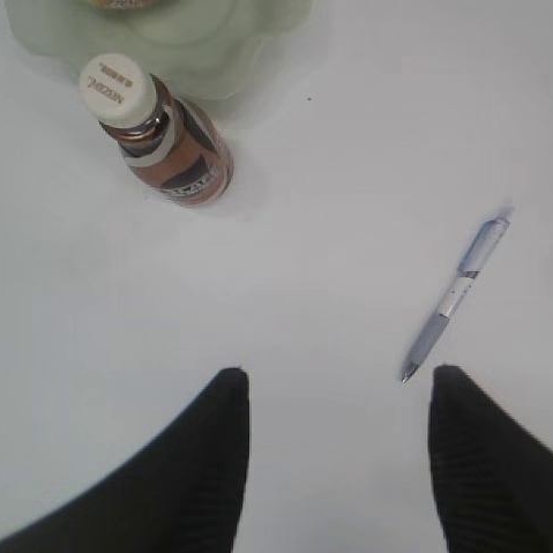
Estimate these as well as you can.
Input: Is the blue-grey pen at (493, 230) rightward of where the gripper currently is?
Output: Yes
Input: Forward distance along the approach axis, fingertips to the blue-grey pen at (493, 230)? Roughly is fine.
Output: 0.29 m
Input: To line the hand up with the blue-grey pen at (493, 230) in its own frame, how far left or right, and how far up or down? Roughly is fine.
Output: 0.11 m to the right and 0.06 m down
